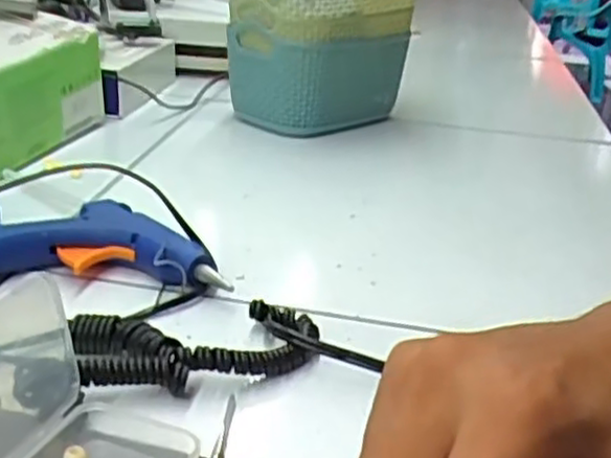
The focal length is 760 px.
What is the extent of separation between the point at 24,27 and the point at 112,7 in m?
0.242

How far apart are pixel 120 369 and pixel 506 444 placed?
0.606 feet

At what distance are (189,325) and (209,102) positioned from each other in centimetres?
45.0

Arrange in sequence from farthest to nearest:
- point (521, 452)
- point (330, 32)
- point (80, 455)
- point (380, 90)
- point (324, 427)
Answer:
1. point (380, 90)
2. point (330, 32)
3. point (324, 427)
4. point (80, 455)
5. point (521, 452)

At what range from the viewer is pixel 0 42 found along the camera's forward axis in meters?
0.597

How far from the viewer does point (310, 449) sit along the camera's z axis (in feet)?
0.990

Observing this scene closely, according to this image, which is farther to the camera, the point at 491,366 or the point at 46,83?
the point at 46,83

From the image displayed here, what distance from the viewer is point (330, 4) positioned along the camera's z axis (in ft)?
2.115

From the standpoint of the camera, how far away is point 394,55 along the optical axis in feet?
2.410

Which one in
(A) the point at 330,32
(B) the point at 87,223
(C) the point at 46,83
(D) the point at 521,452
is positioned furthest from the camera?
(A) the point at 330,32

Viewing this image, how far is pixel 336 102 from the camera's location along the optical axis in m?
0.699

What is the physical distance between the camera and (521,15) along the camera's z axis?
2.076 metres

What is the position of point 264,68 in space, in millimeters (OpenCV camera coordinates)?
(-37, -141, 678)

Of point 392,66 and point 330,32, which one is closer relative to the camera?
point 330,32

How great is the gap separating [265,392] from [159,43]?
0.561 metres

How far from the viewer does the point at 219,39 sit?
0.853 meters

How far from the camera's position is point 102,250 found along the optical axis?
0.421m

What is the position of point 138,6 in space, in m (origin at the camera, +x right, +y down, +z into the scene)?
(-0.174, -0.231, 0.798)

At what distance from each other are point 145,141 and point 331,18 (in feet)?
0.655

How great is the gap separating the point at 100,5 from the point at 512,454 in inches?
28.28

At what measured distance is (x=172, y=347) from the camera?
1.095 feet

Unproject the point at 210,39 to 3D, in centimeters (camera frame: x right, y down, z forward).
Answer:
(-10.5, -21.0, 85.2)
